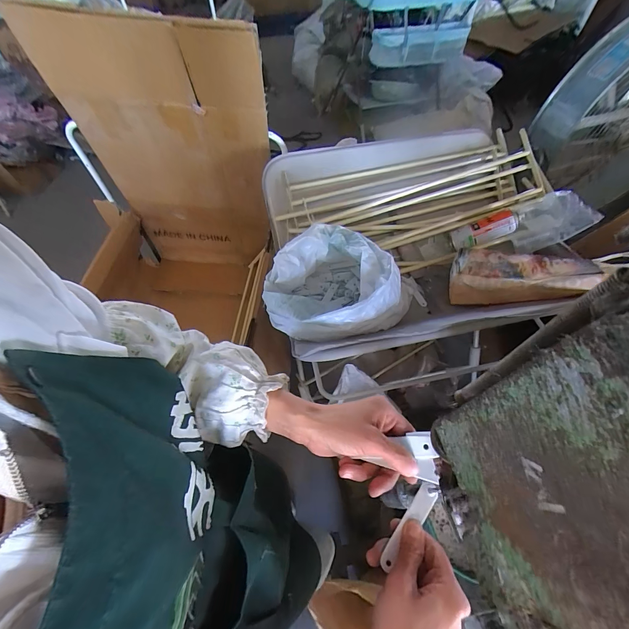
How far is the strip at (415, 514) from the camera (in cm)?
30.1
